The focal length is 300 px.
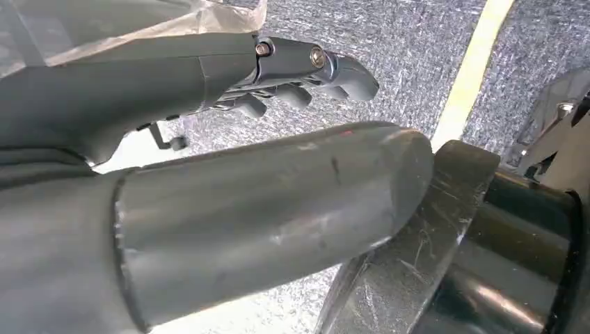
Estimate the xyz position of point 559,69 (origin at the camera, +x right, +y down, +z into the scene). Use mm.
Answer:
(409, -157, 464)

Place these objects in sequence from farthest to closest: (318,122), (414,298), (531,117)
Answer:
(318,122) → (531,117) → (414,298)

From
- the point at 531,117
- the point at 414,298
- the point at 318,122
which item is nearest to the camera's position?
the point at 414,298

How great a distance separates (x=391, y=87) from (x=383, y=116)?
0.199 feet

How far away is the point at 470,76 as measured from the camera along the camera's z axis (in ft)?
1.712

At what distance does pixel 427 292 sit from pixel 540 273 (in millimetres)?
27

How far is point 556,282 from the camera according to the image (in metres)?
0.067

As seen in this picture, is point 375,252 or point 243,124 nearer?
point 375,252

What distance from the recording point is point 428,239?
0.234ft

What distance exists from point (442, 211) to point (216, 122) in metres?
0.852

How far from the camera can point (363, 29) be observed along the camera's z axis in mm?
598

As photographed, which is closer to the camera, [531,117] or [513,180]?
[513,180]

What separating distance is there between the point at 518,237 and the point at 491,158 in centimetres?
2.7

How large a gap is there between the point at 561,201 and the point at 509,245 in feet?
0.083

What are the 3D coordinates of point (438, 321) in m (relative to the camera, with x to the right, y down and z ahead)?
(0.033, 0.036, 0.070)

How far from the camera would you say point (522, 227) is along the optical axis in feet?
0.242

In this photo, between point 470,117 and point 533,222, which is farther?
point 470,117

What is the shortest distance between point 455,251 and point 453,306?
0.013m

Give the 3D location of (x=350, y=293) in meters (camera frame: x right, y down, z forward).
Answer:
(0.012, 0.031, 0.073)

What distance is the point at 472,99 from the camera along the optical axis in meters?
0.529

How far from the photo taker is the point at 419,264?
7.0 centimetres

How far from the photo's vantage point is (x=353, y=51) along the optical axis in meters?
0.620

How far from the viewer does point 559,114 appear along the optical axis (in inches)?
11.81
